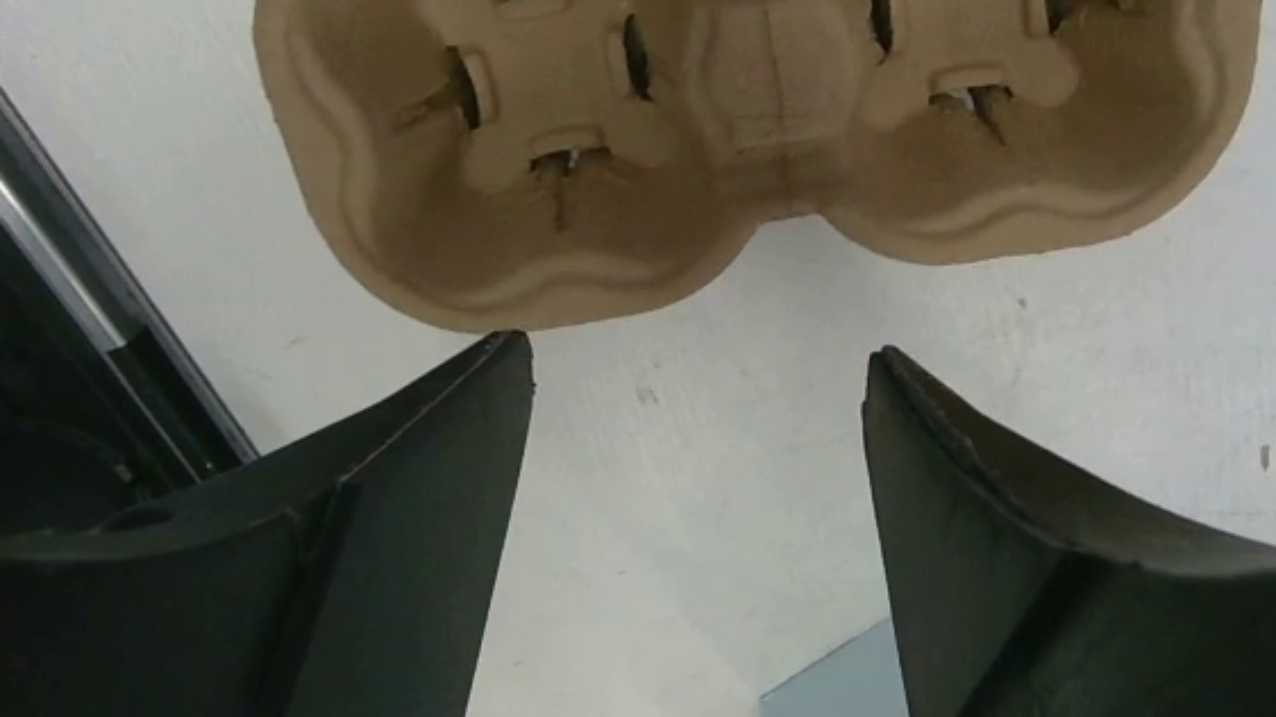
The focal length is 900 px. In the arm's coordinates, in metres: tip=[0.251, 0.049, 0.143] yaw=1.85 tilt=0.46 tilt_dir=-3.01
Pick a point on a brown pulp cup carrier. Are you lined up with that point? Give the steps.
Brown pulp cup carrier: pixel (557, 66)
Where the gripper would land: (683, 194)
Gap right in the image ~ -0.032 m
Gap up in the image ~ 0.024 m
Image right, in the arm's axes = (cos(yaw), sin(yaw)) = (cos(1.85), sin(1.85)) = (-0.276, 0.961)
Image up, in the arm's axes = (-sin(yaw), cos(yaw)) = (-0.961, -0.276)
Move = gap right * image right + gap up * image up = -0.032 * (-0.276, 0.961) + 0.024 * (-0.961, -0.276) = (-0.014, -0.037) m
New position = tip + move = (0.251, 0.049) + (-0.014, -0.037) = (0.237, 0.012) m
Length of the move = sqrt((-0.014)**2 + (-0.037)**2) = 0.040 m
Lined up (within 0.02 m)? 0.040 >= 0.02, so no
